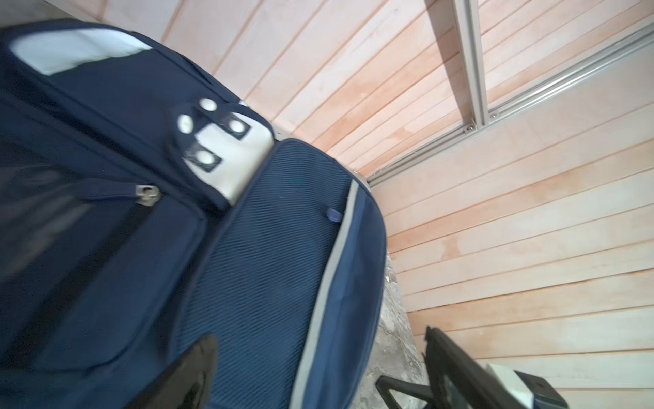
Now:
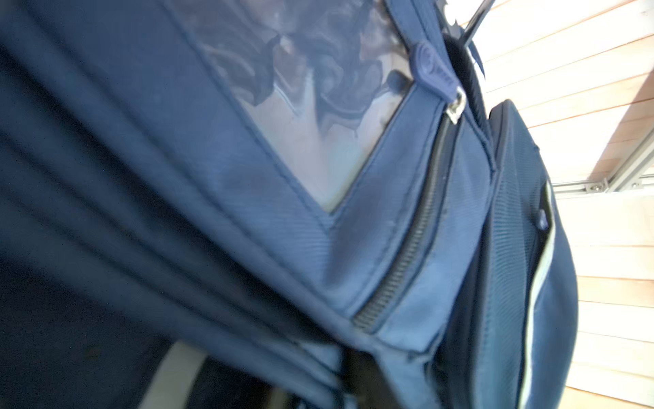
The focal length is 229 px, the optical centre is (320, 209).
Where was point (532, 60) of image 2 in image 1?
[349, 60]
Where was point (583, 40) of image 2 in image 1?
[372, 38]
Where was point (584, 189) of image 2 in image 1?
[463, 132]
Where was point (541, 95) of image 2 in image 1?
[376, 79]
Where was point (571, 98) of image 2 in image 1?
[399, 74]
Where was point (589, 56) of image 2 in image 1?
[386, 45]
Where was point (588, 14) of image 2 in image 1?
[360, 22]
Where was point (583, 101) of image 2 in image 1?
[409, 73]
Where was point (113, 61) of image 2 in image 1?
out of view
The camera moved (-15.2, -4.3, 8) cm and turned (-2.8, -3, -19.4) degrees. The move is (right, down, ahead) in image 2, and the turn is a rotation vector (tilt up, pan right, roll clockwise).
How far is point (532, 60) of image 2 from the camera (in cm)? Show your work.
Match in image 1: (349, 60)
Lens distortion: small, but non-square pixels can throw off triangulation
Depth by eye: about 34.7 cm
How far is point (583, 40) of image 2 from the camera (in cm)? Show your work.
Match in image 1: (372, 38)
Lens distortion: small, but non-square pixels can throw off triangulation
Depth by eye: about 31.7 cm
